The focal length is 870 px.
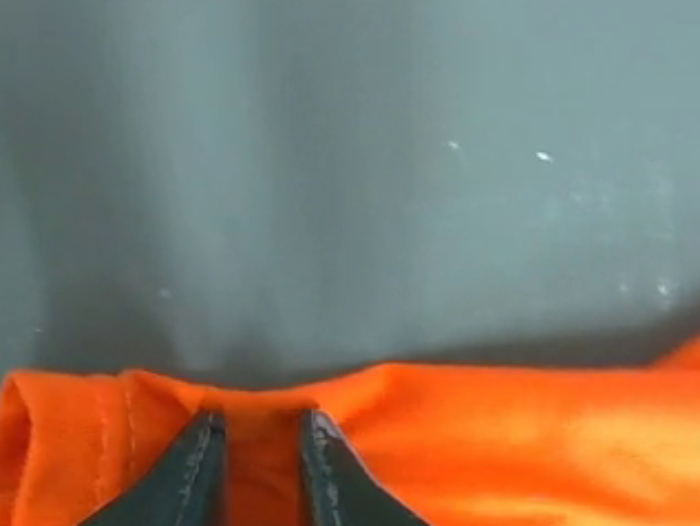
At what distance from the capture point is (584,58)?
0.139 metres

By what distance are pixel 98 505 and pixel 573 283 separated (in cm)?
8.5

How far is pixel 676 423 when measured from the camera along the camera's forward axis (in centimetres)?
13.9

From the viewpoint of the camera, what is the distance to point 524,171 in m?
0.143

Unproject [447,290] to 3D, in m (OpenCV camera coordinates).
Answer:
(0.016, 0.005, 0.146)

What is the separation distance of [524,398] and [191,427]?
0.175 feet

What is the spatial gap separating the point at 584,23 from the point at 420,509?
0.080 m

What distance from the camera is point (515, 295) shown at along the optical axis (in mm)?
147

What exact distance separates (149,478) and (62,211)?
5.1 centimetres

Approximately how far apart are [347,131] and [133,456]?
0.062m

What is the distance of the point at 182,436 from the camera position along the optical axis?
125mm

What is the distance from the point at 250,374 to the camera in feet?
0.477

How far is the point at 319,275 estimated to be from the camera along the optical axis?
14.3 centimetres

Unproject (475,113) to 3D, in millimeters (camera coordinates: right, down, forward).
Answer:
(19, -23, 140)

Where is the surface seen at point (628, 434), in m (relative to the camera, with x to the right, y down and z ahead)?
(0.043, 0.027, 0.139)

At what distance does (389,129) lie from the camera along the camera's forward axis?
0.455 ft

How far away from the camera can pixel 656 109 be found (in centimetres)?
14.3
